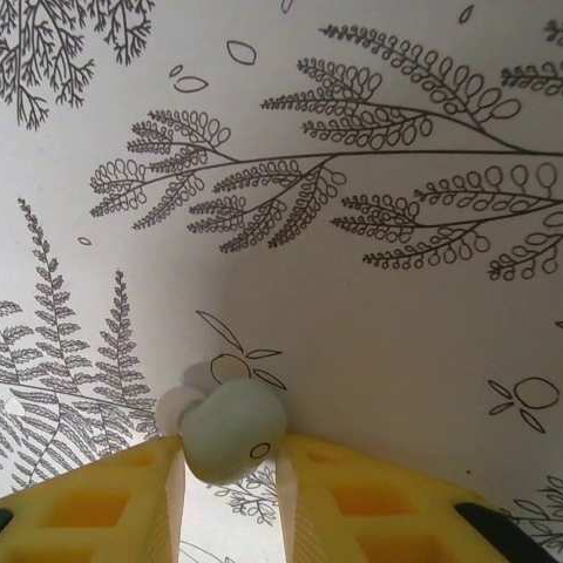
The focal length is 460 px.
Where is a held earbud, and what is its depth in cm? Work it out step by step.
Position in the image: (233, 427)
Edge pixels: (217, 389), (230, 483)
Apparent size = √((230 − 217)² + (483 − 389)²) = 95 px
Physical size ≈ 1.9 cm
Depth = focal length × physical size / apparent size = 460 × 1.9 / 95 = 9.2 cm
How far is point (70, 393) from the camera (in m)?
0.113
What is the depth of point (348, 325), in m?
0.080
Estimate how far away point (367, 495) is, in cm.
7.2
